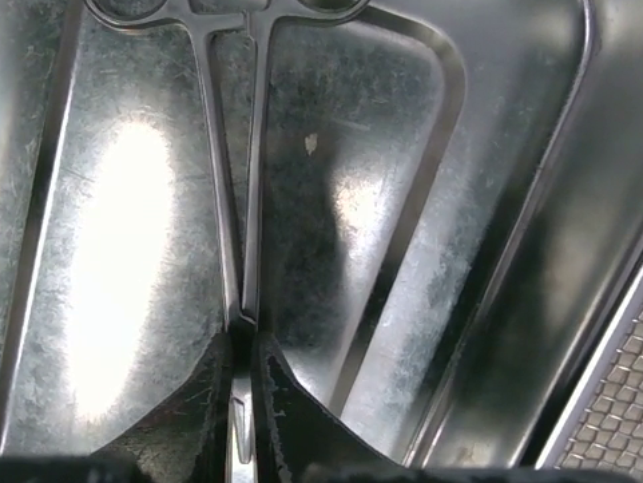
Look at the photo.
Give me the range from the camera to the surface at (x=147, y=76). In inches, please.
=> about 5.4 in
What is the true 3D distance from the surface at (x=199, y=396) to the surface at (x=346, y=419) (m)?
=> about 0.079 m
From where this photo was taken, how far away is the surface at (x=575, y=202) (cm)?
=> about 13.8 cm
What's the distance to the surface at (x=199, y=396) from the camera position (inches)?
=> about 3.8 in
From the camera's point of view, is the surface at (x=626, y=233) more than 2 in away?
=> yep
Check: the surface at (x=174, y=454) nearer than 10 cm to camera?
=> yep
